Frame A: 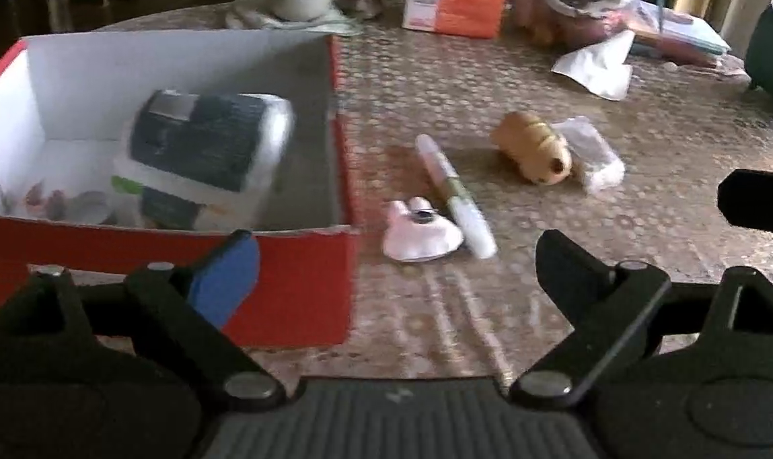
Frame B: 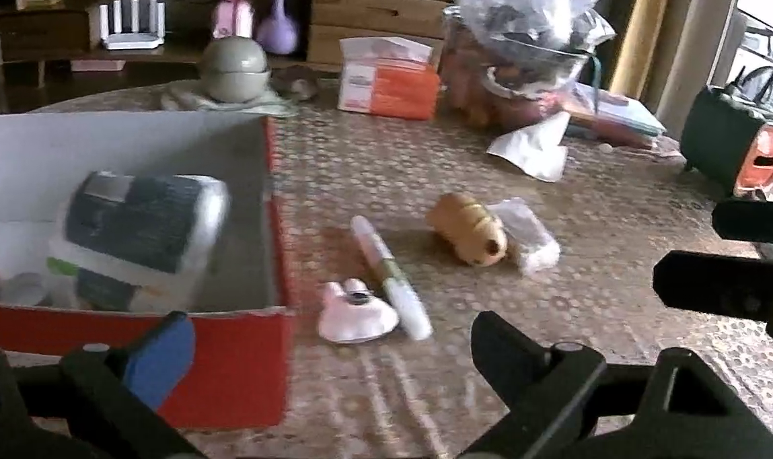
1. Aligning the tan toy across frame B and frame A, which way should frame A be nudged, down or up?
Down
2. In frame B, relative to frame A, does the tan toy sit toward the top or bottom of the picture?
Bottom
